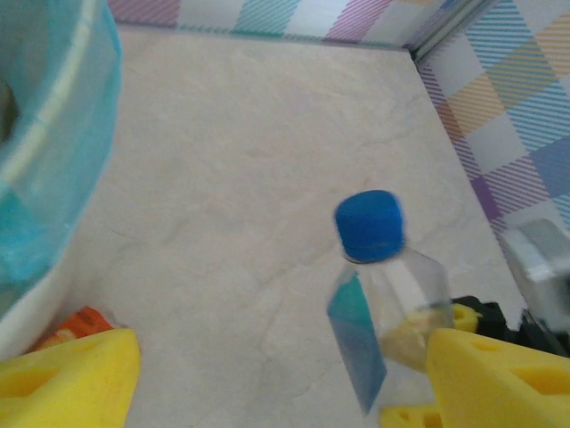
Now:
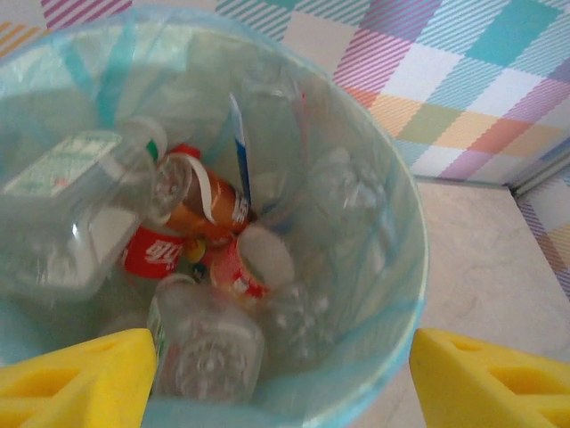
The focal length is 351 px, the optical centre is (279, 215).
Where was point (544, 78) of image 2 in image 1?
out of view
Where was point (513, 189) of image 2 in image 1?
[413, 51]
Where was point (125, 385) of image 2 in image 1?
on the gripper
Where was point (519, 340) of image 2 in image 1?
[413, 219]
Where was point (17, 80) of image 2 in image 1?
out of view
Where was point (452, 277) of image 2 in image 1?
[341, 158]
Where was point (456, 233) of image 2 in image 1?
[346, 105]
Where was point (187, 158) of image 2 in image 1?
out of view
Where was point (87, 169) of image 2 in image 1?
out of view
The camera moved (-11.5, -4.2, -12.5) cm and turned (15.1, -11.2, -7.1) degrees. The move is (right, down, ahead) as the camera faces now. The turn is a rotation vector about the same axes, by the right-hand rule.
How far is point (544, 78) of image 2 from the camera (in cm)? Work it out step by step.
Match in image 1: out of view, so can't triangulate
Estimated depth ≈ 55.7 cm
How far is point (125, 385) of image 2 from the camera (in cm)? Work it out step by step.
Match in image 1: it moves with the camera, so can't triangulate
Estimated depth ≈ 7.7 cm
